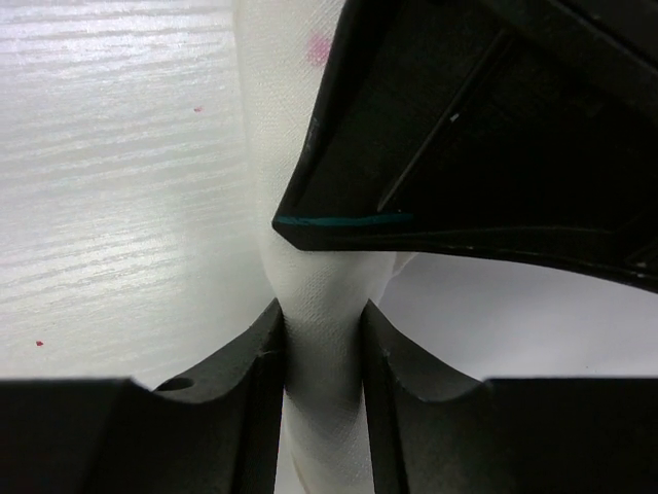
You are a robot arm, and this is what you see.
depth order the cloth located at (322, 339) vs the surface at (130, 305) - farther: surface at (130, 305)
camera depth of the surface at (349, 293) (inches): 4.7
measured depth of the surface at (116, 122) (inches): 5.0
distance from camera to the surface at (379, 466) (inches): 3.2
